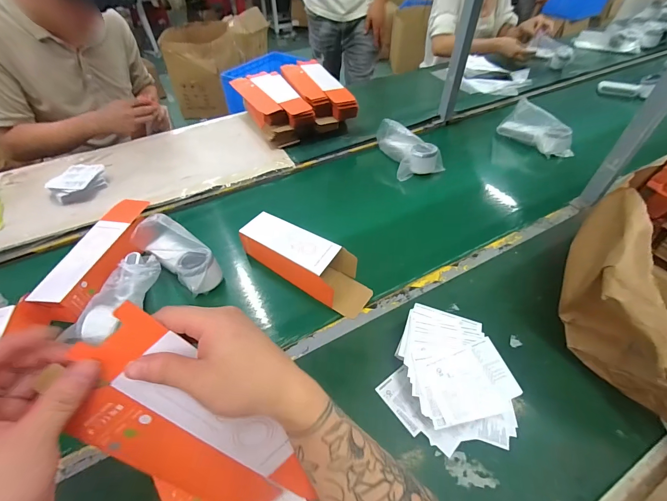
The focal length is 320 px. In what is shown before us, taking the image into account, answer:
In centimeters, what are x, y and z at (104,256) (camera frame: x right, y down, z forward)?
(-37.7, 1.1, 53.0)

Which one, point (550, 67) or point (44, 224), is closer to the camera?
point (44, 224)

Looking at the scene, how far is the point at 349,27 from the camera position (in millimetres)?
1452

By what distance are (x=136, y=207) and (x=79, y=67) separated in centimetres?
53.8

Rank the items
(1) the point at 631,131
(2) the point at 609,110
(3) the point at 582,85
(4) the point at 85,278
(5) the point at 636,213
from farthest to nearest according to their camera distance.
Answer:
(3) the point at 582,85 > (2) the point at 609,110 > (1) the point at 631,131 > (4) the point at 85,278 > (5) the point at 636,213

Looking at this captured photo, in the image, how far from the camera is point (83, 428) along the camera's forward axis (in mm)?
252

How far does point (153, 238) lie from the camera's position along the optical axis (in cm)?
56.4

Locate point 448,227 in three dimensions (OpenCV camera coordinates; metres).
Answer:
(0.227, -0.046, 0.634)

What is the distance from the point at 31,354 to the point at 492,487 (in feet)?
1.489

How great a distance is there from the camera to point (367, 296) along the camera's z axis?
0.515m

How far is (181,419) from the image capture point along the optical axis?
0.272 metres

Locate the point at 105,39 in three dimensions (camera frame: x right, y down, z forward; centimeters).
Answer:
(-61.7, -57.3, 87.2)

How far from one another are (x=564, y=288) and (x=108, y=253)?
0.704m

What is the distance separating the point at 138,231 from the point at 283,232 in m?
0.246

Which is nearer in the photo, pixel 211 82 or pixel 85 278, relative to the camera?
pixel 85 278

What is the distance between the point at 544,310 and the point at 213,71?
240.1 centimetres

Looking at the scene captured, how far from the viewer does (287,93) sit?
83.9 centimetres

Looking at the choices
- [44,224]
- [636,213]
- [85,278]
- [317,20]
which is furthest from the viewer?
[317,20]

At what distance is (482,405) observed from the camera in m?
0.368

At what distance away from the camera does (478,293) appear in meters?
0.521

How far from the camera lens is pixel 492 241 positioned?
0.607 m

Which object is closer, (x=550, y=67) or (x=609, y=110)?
(x=609, y=110)

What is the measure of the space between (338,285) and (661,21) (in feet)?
6.357
